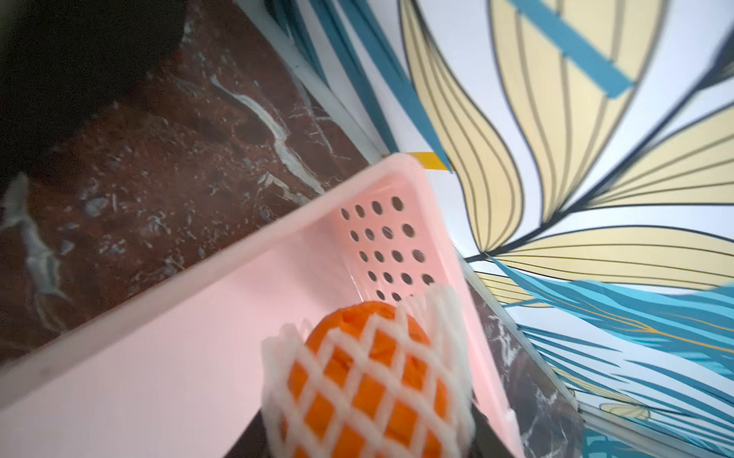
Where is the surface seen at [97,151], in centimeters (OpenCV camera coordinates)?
(-12.0, -3.2, 11.5)

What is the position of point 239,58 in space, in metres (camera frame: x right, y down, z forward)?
(-0.075, -0.094, 0.152)

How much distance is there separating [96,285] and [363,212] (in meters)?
0.13

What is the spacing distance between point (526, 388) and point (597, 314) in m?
0.15

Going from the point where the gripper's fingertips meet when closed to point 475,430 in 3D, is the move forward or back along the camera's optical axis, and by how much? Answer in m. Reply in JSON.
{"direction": "back", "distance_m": 0.031}

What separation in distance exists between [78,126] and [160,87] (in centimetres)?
3.8

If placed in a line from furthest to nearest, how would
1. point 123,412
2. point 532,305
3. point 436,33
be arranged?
point 532,305 > point 436,33 > point 123,412

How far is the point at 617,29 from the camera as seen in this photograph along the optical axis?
0.368ft

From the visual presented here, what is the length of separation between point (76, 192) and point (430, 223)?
158 mm

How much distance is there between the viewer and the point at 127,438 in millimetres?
115

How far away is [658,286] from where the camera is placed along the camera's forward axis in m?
0.21

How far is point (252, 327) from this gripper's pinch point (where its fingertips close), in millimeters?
82

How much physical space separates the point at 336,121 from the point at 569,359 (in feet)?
1.60

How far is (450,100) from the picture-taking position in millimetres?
172

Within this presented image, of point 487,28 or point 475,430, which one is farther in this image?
point 487,28

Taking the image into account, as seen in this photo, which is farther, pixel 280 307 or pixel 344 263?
pixel 344 263

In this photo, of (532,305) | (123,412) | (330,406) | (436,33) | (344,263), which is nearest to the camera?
(330,406)

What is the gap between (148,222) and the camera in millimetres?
124

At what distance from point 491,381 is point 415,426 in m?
0.12

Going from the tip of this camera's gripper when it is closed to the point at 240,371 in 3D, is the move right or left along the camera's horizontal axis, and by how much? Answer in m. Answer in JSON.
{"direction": "left", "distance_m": 0.070}

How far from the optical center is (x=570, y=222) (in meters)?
0.20

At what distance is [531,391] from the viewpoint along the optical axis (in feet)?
1.23

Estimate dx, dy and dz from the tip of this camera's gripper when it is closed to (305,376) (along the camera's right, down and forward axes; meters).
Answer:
(-0.016, -0.013, -0.027)

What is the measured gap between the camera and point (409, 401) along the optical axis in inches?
2.48

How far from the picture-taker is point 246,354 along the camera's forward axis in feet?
0.47

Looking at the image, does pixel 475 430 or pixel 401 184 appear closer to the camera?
pixel 475 430

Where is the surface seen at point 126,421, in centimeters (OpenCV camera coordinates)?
(-10.7, 8.1, 11.5)
